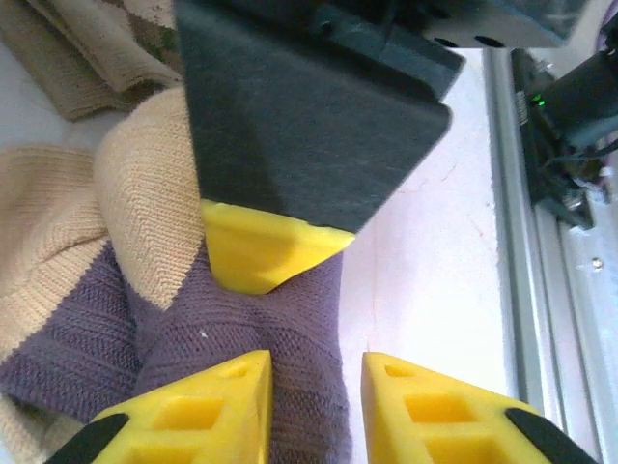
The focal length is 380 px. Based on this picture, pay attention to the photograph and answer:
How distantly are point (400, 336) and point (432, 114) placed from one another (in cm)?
12.4

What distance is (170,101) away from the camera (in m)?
0.11

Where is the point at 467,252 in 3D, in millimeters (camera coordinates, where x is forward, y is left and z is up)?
(215, -90, -12)

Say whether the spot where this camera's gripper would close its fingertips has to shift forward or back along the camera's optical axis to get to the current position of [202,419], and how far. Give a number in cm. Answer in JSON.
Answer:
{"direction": "back", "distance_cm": 2.1}

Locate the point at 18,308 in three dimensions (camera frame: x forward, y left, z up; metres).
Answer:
(0.098, 0.076, -0.020)

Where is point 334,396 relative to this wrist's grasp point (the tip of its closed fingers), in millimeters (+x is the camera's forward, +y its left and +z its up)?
(4, -5, -8)

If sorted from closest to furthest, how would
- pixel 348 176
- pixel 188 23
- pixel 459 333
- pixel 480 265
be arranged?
1. pixel 188 23
2. pixel 348 176
3. pixel 459 333
4. pixel 480 265

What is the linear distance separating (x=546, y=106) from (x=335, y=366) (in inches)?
12.66

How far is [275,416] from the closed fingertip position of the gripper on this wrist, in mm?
14

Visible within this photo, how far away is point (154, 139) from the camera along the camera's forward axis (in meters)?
0.10

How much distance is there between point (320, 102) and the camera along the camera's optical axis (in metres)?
0.06

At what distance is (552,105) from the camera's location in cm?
31.3

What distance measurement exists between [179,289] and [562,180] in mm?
322

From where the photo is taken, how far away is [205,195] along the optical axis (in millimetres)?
76

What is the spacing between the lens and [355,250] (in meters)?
0.17

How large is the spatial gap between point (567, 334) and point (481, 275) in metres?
0.08

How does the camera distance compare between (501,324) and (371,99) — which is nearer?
(371,99)

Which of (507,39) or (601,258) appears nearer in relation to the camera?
(507,39)

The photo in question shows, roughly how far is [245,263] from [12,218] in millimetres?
74

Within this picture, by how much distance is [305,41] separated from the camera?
5.7cm

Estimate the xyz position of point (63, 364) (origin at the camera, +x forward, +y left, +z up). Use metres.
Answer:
(0.093, 0.061, -0.033)

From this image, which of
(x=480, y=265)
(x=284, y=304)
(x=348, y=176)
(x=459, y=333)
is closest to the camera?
(x=348, y=176)

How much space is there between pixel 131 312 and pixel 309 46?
0.08 meters

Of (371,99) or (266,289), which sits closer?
(371,99)

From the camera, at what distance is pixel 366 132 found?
0.07 meters

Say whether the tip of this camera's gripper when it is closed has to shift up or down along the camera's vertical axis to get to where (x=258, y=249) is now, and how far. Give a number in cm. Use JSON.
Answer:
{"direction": "up", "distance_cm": 3.1}

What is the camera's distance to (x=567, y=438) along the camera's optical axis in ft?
0.18
